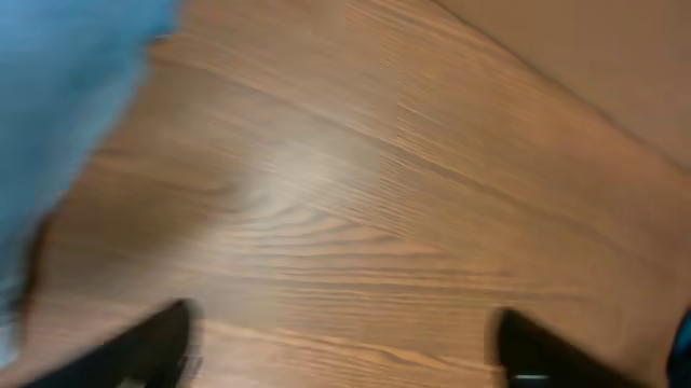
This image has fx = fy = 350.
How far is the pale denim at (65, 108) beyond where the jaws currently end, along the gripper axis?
Roughly 165 mm.
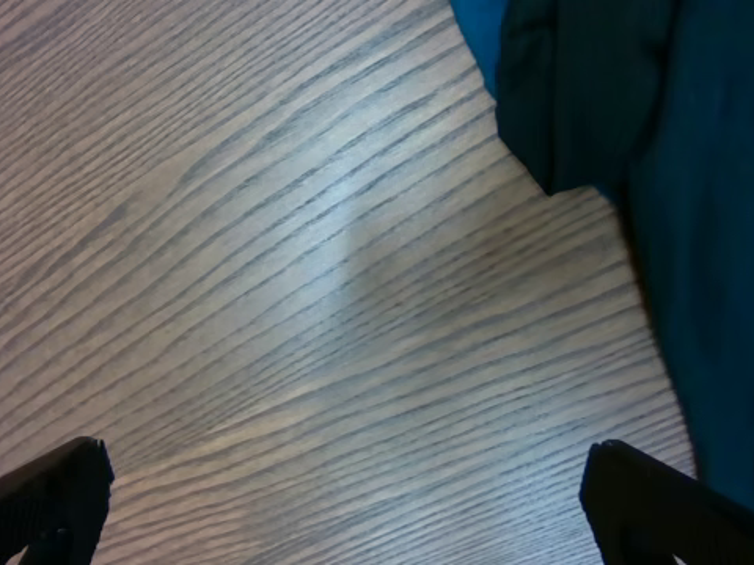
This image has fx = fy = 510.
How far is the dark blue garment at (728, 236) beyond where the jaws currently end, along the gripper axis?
Roughly 111 mm.
